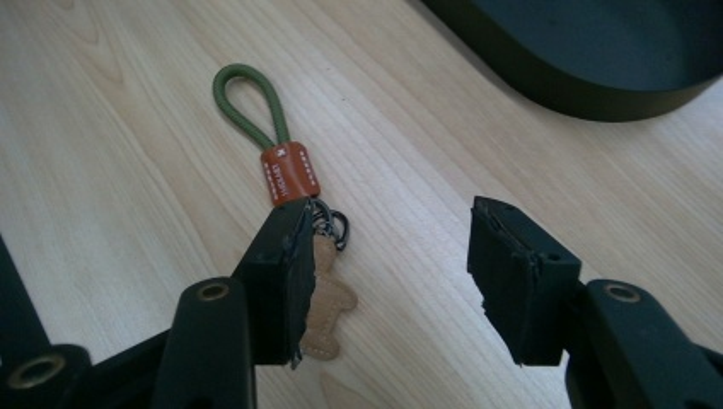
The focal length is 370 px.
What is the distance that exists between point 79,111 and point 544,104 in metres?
0.277

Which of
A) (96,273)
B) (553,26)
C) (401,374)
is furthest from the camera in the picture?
(553,26)

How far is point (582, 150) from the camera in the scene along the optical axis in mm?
198

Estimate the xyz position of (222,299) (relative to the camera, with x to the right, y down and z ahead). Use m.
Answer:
(-0.024, 0.017, 0.064)

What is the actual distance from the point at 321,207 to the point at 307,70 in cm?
9.0

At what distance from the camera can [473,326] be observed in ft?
0.576

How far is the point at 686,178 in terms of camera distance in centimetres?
19.0

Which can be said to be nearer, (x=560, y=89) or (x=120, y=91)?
(x=560, y=89)

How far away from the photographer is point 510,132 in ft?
0.670

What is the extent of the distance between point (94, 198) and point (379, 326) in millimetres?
173

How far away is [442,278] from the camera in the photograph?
183mm

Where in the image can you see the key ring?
[282,167]

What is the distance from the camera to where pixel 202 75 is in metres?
0.229

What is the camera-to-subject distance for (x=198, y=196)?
0.204 metres

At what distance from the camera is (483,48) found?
0.697 feet

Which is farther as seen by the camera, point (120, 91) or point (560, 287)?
point (120, 91)

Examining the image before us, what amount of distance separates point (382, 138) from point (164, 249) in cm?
13.2

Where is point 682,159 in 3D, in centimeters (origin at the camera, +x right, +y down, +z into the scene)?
(16.9, -2.4, 19.3)
